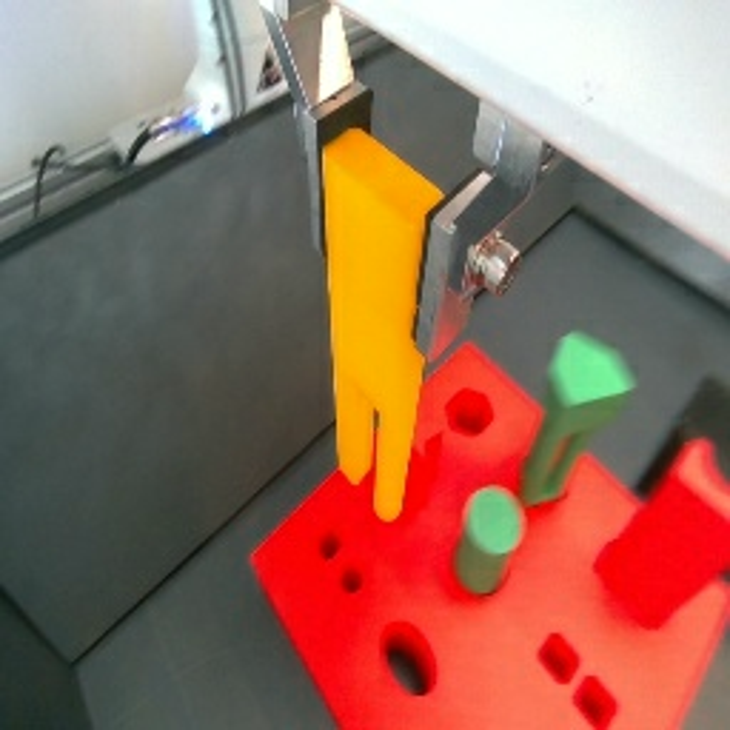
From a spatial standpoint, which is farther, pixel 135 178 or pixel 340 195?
pixel 135 178

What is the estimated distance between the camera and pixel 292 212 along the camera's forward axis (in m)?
0.39

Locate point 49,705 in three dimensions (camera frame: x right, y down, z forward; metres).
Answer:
(-0.197, 0.163, 0.284)

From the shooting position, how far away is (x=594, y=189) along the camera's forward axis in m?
0.56

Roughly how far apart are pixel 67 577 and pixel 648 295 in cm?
59.7

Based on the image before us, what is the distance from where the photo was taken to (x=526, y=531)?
12.47 inches

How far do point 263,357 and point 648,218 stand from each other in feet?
1.52

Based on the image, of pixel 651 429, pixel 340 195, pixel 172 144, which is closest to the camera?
pixel 340 195

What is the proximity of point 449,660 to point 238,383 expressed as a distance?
0.735 ft

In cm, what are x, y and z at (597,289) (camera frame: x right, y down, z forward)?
(27.6, -6.8, 50.8)

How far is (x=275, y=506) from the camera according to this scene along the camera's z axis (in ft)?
1.27

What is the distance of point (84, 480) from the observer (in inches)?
12.70

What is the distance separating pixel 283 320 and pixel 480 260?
11.75 inches

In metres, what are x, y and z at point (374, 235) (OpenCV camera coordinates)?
(0.005, -0.029, 0.131)

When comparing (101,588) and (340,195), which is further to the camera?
(101,588)

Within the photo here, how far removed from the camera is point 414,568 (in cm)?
30.5

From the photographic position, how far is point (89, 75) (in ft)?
2.34

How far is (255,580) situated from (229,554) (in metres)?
0.03

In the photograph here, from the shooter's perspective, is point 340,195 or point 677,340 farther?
point 677,340

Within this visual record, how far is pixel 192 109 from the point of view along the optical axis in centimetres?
59.5

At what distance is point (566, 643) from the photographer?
28.1 centimetres

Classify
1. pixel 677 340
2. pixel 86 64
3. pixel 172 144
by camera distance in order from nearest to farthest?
pixel 677 340 < pixel 172 144 < pixel 86 64
